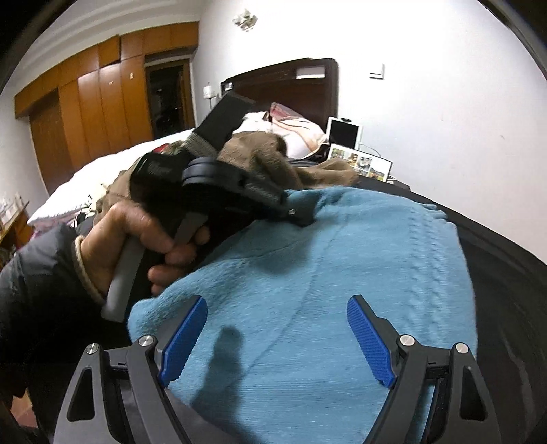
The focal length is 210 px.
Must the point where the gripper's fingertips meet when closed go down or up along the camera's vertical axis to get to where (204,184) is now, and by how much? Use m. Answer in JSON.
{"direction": "up", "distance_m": 0.070}

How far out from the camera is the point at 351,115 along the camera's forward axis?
37.25 inches

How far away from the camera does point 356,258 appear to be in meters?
0.14

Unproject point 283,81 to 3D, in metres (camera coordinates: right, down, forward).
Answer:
(0.056, -1.127, 1.184)

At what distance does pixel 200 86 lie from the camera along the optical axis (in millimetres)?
2597

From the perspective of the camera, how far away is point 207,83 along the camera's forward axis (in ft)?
7.66

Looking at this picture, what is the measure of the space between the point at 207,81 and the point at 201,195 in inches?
129.58

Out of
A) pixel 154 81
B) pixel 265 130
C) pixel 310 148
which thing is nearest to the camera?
pixel 310 148

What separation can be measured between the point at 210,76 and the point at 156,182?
3147 mm

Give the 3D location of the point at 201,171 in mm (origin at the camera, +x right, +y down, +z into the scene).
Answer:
(-45, -41, 116)

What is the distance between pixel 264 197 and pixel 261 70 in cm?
180.9

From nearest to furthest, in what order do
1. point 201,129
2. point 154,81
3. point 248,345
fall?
point 248,345 → point 201,129 → point 154,81

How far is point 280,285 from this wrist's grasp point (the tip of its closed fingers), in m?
0.01

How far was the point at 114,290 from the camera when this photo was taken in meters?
0.12

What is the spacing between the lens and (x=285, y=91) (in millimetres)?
1212

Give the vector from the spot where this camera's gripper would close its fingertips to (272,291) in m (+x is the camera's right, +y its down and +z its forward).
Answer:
(-0.003, -0.004, 0.005)

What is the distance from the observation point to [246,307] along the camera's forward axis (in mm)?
128

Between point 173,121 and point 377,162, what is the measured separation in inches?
159.46

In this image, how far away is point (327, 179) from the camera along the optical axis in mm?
316

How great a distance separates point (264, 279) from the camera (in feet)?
0.46

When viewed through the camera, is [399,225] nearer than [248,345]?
No

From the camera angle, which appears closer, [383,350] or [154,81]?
[383,350]

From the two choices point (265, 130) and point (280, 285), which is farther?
point (265, 130)

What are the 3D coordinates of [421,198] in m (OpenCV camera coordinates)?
(0.296, -0.087, 0.351)

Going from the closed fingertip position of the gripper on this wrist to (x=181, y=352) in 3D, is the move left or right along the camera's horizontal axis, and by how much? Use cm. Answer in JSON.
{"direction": "left", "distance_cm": 4.2}

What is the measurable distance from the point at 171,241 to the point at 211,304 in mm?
57

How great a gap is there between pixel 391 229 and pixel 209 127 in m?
0.17
